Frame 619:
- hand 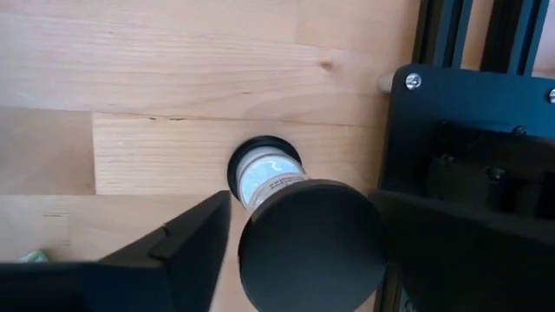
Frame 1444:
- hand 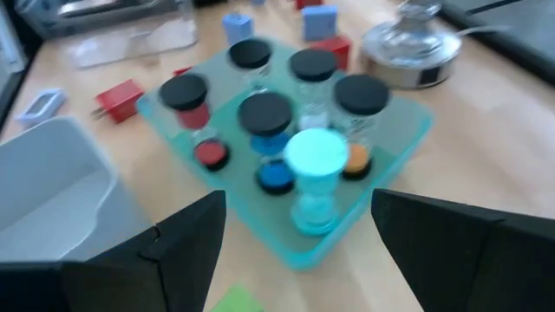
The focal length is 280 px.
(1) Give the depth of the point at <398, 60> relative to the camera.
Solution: Approximately 36.7 cm.
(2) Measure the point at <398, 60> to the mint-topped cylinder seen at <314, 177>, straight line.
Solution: Approximately 26.2 cm.
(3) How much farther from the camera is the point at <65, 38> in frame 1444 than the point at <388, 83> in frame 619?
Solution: 39.8 cm.
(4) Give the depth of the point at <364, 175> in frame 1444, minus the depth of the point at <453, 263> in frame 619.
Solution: 23.3 cm.
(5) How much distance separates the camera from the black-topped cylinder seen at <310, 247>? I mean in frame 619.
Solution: Approximately 8.0 cm.
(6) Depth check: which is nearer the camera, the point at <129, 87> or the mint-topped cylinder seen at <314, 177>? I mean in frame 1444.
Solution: The mint-topped cylinder seen at <314, 177>.
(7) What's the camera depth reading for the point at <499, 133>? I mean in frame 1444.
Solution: Approximately 31.8 cm.
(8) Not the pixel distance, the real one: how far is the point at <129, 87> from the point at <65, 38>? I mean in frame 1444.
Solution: Approximately 32.1 cm.
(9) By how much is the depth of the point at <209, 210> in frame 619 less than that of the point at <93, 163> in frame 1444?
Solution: 23.6 cm.
